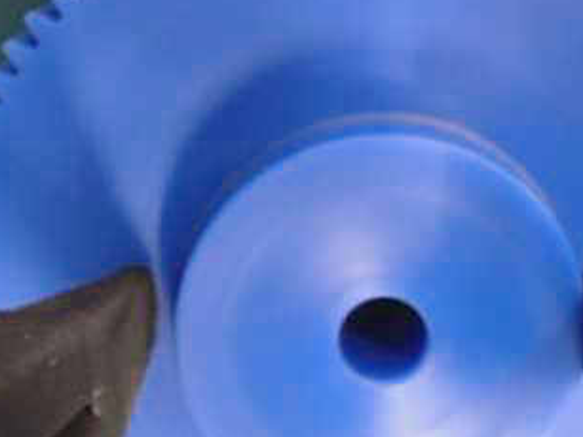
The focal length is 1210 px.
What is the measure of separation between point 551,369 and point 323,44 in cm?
5.3

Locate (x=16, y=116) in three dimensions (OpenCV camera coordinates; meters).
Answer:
(-0.036, -0.013, 0.161)

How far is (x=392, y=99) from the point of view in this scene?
160 mm

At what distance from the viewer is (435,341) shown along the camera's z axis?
159mm

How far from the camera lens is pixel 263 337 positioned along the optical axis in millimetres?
159

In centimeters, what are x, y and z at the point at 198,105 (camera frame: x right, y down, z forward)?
(-1.2, -1.5, 16.0)

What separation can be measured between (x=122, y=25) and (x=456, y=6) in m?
0.04

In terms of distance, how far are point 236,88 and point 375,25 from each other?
0.02 metres

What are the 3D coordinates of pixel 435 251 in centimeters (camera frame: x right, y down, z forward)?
(1.9, 0.4, 15.5)

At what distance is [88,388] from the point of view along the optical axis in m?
0.14

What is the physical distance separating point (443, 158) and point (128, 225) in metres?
0.04

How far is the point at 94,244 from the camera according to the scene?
165 mm

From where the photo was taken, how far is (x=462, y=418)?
0.16 meters

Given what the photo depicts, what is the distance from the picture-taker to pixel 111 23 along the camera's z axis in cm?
15.8

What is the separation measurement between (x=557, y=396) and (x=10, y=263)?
76 mm

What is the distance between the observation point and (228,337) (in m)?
0.16

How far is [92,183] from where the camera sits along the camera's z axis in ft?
0.53
